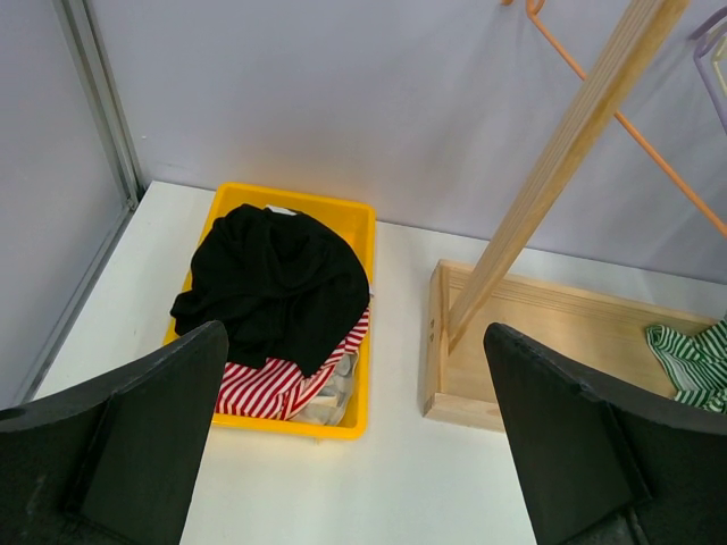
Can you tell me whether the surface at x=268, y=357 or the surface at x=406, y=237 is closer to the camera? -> surface at x=268, y=357
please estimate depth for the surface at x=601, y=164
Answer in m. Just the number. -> 0.653
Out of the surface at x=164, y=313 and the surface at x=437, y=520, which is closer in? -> surface at x=437, y=520
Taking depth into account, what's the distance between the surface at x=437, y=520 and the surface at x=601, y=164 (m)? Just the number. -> 0.543
